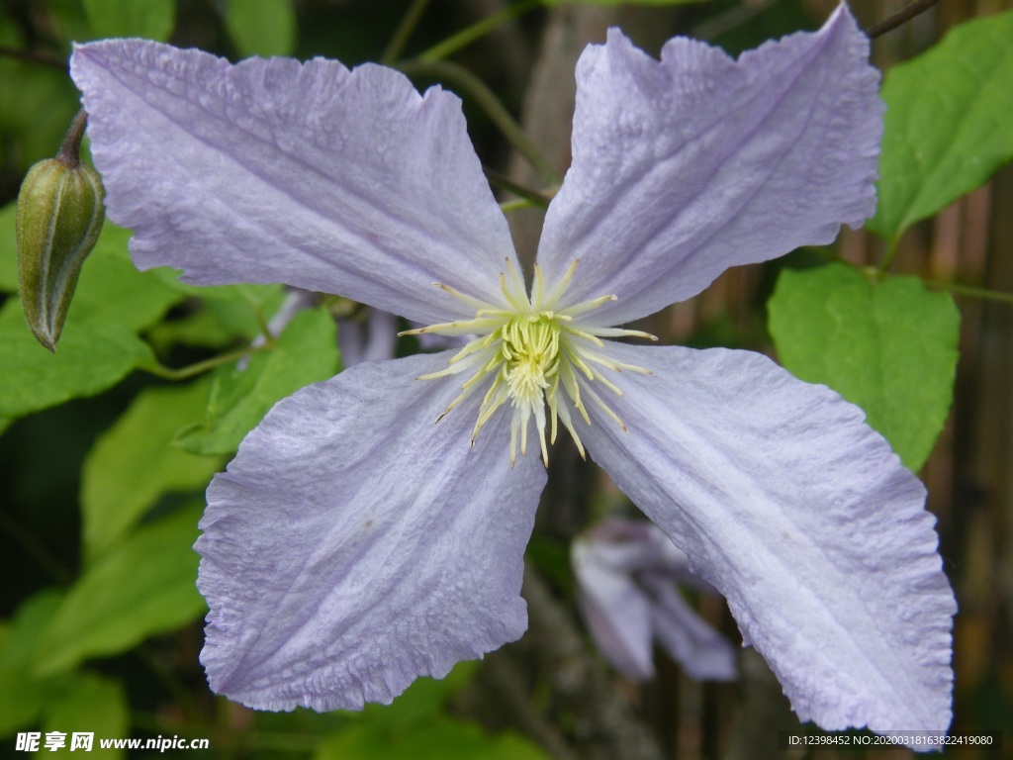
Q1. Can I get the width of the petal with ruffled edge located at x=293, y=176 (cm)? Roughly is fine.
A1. about 2 centimeters

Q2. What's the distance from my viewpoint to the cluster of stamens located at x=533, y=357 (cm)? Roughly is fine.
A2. about 16 centimeters

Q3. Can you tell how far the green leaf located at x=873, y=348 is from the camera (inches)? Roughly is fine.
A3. about 7 inches

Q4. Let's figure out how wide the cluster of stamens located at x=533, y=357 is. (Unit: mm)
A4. about 24 millimeters

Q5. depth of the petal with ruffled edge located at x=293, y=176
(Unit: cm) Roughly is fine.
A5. about 15 centimeters

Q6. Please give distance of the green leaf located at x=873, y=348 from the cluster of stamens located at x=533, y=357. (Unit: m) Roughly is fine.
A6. about 0.04 meters

